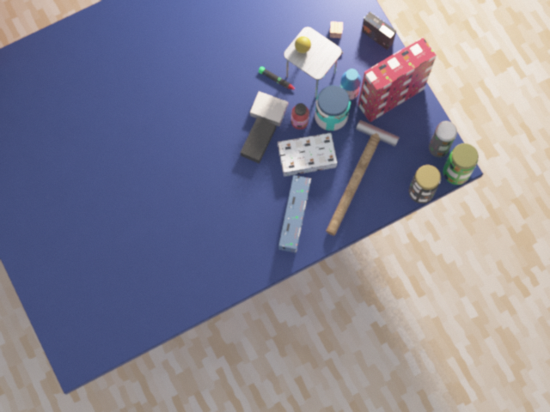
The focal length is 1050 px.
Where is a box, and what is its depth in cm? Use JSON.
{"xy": [295, 214], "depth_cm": 261.7}
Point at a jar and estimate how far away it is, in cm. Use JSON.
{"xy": [332, 107], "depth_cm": 261.6}
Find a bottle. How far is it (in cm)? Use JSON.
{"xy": [300, 116], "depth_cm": 264.8}
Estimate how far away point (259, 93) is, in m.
2.719
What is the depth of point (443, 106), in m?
3.452
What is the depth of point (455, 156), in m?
2.554
